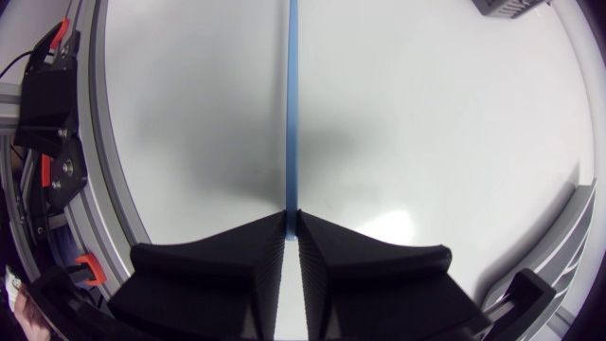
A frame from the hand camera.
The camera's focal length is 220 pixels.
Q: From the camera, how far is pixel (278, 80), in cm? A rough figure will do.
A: ~13 cm
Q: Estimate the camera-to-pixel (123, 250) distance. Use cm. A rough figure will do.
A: ~11 cm
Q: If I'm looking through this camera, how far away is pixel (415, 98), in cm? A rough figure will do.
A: ~12 cm
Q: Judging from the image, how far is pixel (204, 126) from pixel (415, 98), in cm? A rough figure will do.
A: ~14 cm
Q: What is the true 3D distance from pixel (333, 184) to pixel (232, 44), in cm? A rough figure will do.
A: ~12 cm
